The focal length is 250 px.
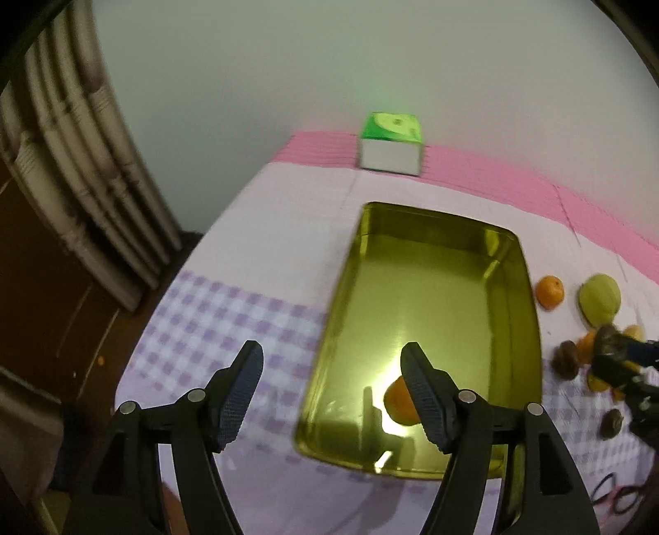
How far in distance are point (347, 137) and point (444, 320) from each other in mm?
401

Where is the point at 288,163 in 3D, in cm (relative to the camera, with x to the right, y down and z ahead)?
(-7.1, -20.0, 40.2)

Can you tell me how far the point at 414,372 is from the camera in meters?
0.093

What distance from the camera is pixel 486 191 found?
1.099ft

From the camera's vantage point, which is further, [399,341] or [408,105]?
[408,105]

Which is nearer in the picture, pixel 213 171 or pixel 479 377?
pixel 479 377

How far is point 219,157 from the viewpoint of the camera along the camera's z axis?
0.598m

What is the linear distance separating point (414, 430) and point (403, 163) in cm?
35.0

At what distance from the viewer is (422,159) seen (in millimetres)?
392

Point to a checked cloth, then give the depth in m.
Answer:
(231, 312), 0.240 m

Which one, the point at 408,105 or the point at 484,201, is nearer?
the point at 484,201

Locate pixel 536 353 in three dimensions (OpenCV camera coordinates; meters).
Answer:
(0.168, 0.061, 0.148)

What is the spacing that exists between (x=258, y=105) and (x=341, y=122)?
193 mm

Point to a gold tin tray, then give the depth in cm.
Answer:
(514, 263), 21.5 cm

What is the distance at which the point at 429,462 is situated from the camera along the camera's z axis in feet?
0.489

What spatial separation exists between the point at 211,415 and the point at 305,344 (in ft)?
0.510

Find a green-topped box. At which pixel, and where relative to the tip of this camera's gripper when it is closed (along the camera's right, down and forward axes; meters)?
(389, 154), offset (0.090, -0.221, 0.210)

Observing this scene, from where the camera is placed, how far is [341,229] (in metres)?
0.296

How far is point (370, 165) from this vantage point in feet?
1.194

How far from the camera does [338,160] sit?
39.5 centimetres
